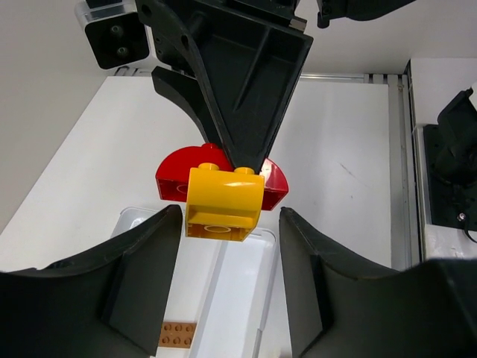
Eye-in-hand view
Query: Along the approach direction, how far is the small red plastic brick seen at [173, 171] past the fingertips? [cm] No need to be exact. Say it as you would aloud.
Result: one centimetre
Query: Is the small red plastic brick seen at [173, 171] leftwards compared to the claw?
Result: yes
Query: What is the separation between the fingertips and the yellow lego? [cm] No need to be exact. Say it as you would aloud.
Result: three centimetres
